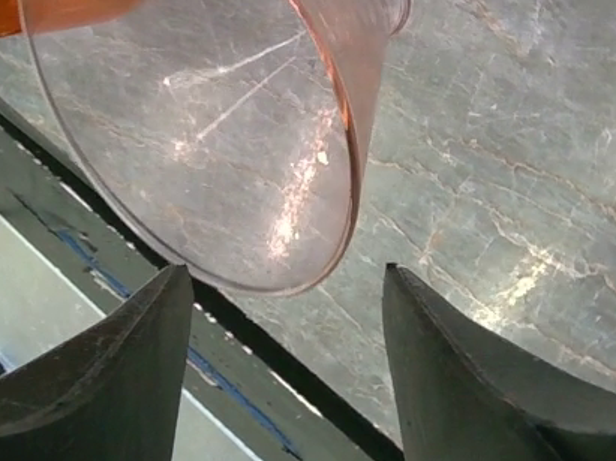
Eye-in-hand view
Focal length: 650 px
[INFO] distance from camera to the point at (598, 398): 0.08 m.
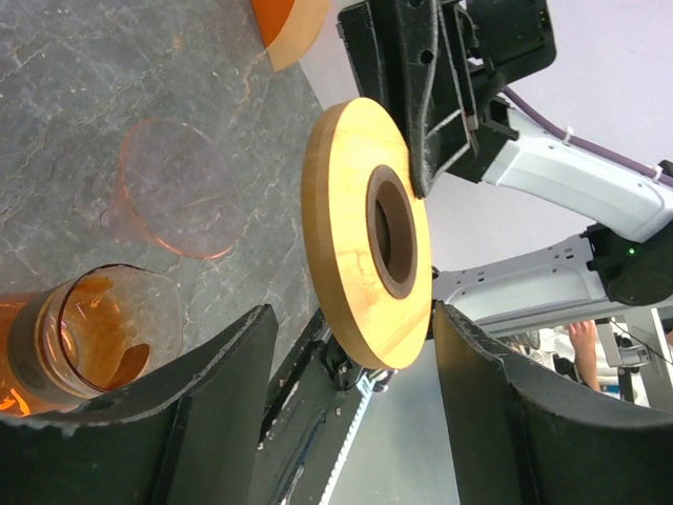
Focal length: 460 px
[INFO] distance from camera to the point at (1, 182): 0.34 m.
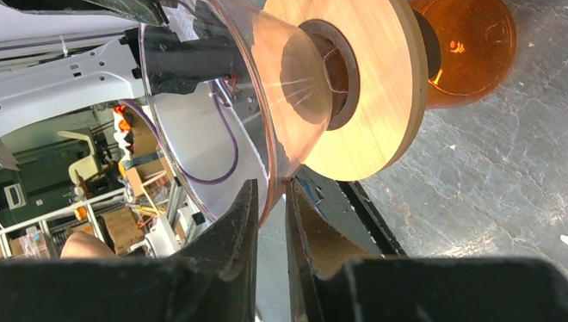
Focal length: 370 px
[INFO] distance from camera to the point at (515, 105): 0.26 m.
